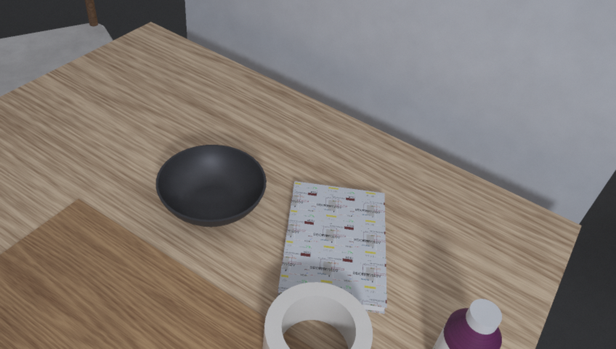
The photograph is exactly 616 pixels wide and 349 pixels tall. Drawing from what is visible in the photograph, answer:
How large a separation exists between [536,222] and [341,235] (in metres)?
0.285

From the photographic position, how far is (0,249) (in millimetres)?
643

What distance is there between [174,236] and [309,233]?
0.554 ft

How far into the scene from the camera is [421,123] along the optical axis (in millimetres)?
958

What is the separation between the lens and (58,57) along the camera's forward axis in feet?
5.676

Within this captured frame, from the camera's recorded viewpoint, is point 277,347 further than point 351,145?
No

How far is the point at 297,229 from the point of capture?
0.693 m

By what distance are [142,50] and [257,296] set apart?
550 millimetres

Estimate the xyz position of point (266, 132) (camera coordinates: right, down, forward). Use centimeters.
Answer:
(-6.3, -6.4, 84.4)

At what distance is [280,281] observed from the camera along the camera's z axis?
2.078 feet

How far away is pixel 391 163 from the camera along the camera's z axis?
32.34 inches

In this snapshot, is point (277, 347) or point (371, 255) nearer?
point (277, 347)

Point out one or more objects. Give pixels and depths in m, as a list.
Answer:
- bottle (472, 328): 0.511 m
- book (337, 242): 0.684 m

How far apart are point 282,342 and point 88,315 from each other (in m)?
0.218

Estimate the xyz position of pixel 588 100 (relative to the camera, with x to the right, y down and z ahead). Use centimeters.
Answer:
(39.8, -10.5, 77.5)

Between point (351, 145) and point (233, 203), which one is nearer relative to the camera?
point (233, 203)

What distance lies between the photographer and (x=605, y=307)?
5.944ft

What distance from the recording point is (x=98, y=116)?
832mm
